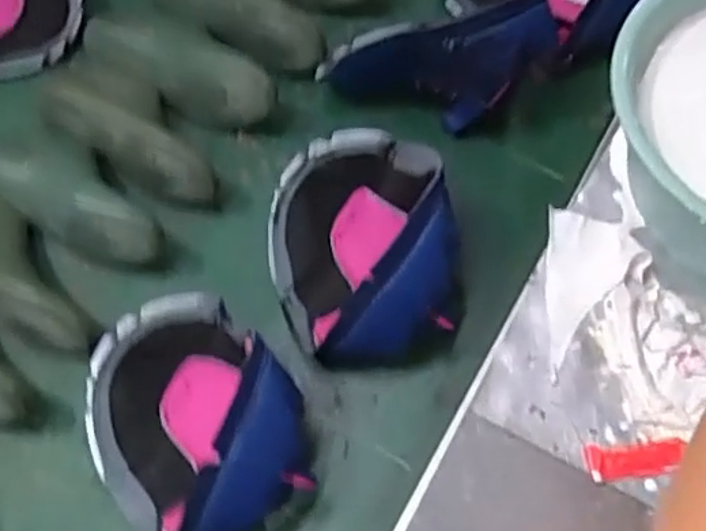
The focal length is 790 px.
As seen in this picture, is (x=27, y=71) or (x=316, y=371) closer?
(x=316, y=371)

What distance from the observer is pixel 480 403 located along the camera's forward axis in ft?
2.035

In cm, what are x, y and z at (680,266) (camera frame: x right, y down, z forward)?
(27.3, 0.1, 66.7)

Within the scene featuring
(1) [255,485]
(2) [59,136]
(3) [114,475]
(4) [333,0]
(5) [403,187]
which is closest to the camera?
(1) [255,485]

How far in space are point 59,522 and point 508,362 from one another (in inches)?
14.72

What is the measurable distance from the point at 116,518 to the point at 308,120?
16.13 inches

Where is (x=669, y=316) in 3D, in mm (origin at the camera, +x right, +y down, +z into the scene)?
(259, 42, 654)

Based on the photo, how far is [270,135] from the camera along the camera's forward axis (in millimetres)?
759

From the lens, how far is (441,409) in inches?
25.57

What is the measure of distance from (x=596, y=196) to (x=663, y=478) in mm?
245

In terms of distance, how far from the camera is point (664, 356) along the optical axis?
2.066 ft

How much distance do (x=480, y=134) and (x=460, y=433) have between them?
0.311 metres

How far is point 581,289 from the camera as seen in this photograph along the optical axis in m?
0.664

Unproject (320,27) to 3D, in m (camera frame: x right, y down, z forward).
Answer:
(-0.034, -0.243, 0.810)

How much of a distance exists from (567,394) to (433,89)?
307 millimetres

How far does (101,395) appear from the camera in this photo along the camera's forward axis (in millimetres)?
642

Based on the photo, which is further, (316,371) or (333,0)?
(333,0)

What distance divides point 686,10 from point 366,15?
32.1 centimetres

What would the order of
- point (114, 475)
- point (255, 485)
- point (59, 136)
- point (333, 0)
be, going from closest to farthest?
point (255, 485) → point (114, 475) → point (59, 136) → point (333, 0)

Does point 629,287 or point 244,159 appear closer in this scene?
point 629,287

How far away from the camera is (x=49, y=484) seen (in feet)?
2.065

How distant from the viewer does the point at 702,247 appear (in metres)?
0.650

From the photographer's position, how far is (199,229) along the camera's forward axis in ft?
2.376
